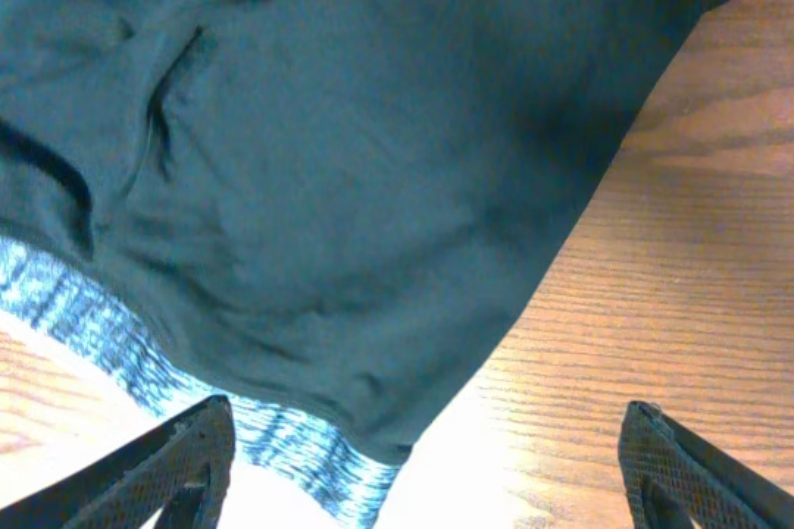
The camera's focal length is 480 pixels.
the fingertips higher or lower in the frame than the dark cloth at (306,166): Lower.
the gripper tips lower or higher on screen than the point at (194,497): Higher.
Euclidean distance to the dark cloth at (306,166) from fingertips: 18 cm.
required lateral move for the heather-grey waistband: Left.
